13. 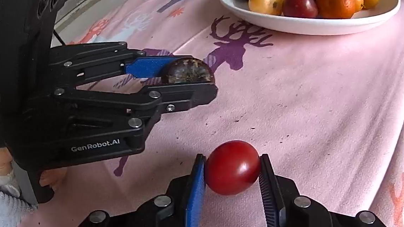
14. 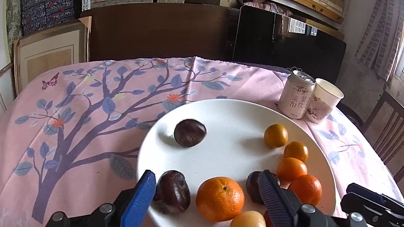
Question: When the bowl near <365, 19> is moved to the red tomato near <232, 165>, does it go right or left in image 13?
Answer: left

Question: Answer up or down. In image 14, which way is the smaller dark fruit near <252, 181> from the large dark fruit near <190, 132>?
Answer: down

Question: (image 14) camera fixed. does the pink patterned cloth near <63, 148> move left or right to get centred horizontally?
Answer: right

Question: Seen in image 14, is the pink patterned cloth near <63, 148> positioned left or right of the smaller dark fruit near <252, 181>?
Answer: left

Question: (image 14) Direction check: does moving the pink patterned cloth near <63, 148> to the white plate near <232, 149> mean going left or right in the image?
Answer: right

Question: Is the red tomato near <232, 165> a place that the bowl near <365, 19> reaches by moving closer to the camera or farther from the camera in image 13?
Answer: closer

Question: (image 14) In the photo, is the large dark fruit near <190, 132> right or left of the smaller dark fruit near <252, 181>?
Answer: left

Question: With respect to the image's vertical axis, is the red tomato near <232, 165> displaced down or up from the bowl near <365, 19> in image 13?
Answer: down

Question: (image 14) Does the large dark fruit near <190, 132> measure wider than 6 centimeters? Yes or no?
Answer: no

